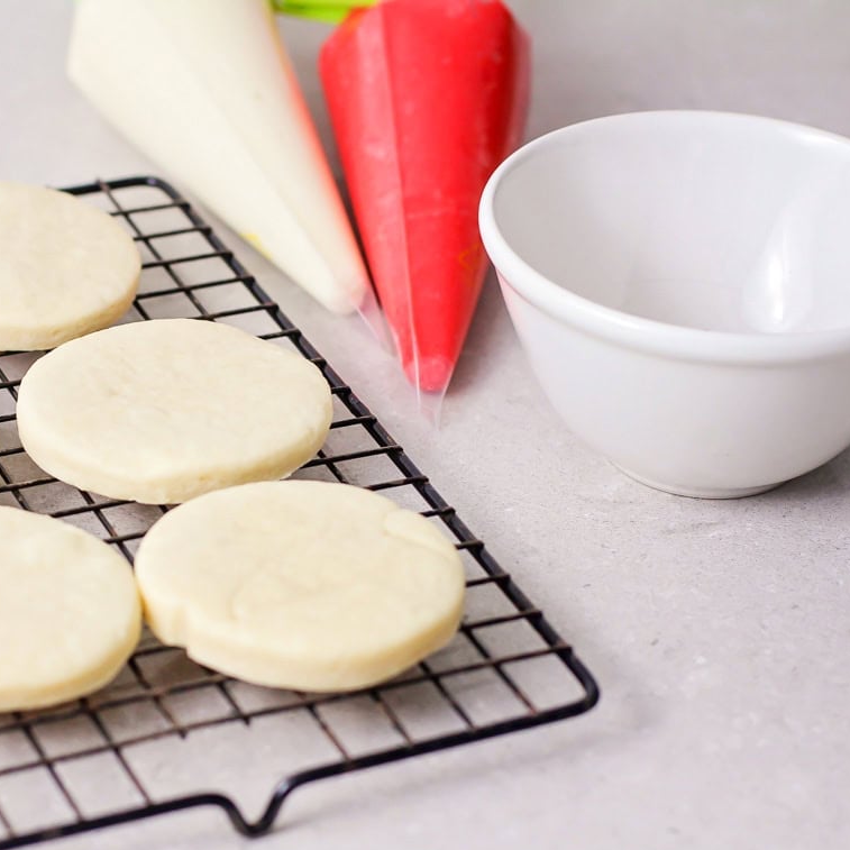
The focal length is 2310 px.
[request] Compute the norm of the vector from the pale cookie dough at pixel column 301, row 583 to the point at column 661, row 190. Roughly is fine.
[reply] 18 centimetres
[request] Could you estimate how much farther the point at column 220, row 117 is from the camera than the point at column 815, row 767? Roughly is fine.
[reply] 18 centimetres
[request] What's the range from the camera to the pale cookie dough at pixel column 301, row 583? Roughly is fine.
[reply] 50 centimetres
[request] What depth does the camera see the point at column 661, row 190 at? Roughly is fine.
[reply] 61 centimetres
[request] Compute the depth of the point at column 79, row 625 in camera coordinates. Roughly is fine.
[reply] 49 centimetres
